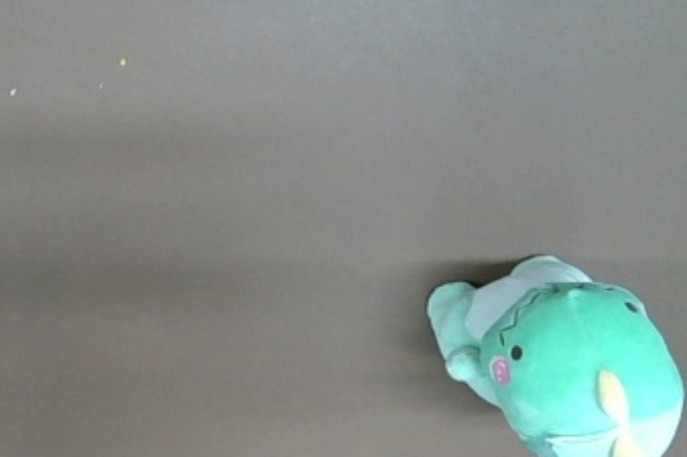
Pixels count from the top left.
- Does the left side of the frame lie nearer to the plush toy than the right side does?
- no
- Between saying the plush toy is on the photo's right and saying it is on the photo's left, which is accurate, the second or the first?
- the first
